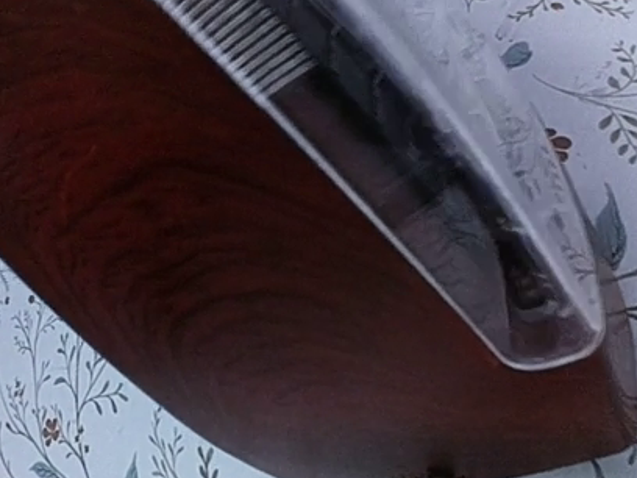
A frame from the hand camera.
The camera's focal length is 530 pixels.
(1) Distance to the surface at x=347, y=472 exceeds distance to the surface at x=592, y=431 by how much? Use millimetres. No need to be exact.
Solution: 26 millimetres.
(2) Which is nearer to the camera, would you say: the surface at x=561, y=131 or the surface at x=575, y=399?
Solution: The surface at x=575, y=399.
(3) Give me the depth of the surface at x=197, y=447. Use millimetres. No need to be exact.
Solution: 197 millimetres.
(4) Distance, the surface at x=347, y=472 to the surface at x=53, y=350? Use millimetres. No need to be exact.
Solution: 209 millimetres.
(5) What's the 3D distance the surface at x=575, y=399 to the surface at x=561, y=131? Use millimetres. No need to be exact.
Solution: 114 millimetres.
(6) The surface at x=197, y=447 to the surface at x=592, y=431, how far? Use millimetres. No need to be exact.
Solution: 148 millimetres.
